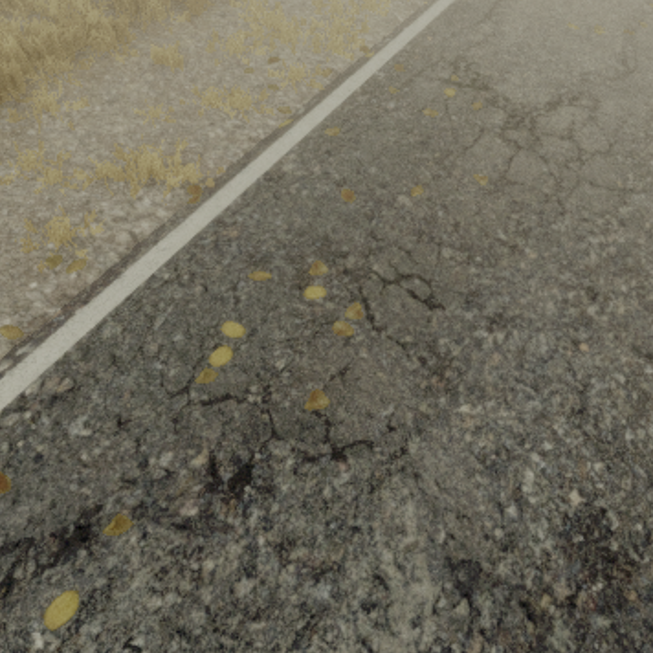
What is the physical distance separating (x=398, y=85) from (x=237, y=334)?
342 cm

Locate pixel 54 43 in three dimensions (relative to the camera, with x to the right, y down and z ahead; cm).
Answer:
(-255, -268, 542)

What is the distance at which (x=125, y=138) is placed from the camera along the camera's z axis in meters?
5.11

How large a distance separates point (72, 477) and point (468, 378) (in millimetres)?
2352

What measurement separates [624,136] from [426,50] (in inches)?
92.8

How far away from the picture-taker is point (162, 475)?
3.38m

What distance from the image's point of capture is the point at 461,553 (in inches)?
129

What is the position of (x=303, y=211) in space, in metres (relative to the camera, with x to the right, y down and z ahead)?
(-0.17, -0.93, 4.60)

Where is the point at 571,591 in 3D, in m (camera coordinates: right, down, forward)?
(1.30, 1.37, 3.21)

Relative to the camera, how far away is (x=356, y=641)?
3.01 metres

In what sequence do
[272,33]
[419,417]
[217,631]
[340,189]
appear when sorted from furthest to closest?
[272,33], [340,189], [419,417], [217,631]

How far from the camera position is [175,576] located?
3117mm

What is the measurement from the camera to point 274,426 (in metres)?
3.58

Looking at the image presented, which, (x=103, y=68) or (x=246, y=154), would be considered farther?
(x=103, y=68)

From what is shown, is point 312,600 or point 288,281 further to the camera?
point 288,281

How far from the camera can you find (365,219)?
15.1 feet

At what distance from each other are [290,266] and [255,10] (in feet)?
13.1

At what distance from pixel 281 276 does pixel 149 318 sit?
917 mm

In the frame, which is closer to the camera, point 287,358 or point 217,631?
point 217,631

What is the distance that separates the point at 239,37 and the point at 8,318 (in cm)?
371

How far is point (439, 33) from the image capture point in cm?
648

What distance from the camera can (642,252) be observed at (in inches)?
184

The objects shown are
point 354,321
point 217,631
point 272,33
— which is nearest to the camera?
point 217,631
